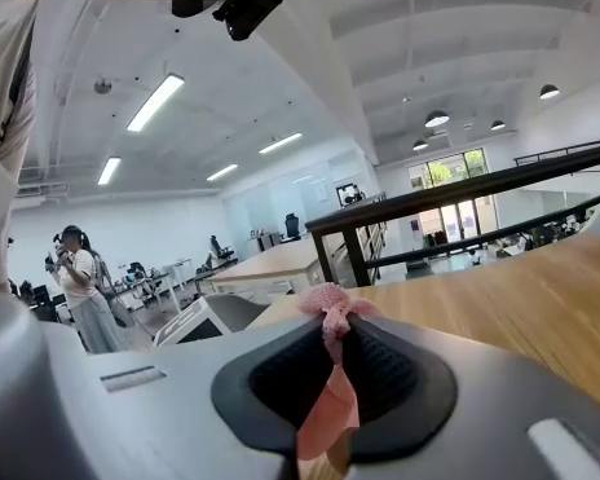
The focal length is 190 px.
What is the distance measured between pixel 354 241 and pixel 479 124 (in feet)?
25.17

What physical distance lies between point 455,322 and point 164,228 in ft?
23.16

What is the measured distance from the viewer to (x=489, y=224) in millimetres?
5552

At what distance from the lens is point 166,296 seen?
16.866ft

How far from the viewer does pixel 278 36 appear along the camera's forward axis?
2.932ft

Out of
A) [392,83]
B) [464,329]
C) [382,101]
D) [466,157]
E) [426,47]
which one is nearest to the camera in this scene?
[464,329]

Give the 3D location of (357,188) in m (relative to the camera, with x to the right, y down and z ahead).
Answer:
(1.703, -1.546, 5.537)

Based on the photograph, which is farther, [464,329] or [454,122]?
[454,122]

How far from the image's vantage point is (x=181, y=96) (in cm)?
297.1

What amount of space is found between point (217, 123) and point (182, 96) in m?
1.38

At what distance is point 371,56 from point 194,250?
7.26m

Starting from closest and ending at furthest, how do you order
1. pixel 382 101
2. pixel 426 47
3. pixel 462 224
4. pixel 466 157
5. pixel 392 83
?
1. pixel 426 47
2. pixel 392 83
3. pixel 382 101
4. pixel 466 157
5. pixel 462 224

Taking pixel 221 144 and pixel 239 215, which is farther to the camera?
pixel 239 215

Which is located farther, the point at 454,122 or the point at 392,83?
the point at 454,122

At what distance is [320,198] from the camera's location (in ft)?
18.94

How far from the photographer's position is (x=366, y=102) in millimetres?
4335

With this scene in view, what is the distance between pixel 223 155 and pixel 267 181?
1818 millimetres

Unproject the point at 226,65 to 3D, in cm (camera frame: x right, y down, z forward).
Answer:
(-138.1, -285.5, 254.1)

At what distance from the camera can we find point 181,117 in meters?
3.60

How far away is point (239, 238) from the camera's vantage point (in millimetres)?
6995

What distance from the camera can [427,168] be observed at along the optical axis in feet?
19.26

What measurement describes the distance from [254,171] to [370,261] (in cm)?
633.3

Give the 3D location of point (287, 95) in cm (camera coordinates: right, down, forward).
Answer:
(-40.6, -329.9, 383.7)
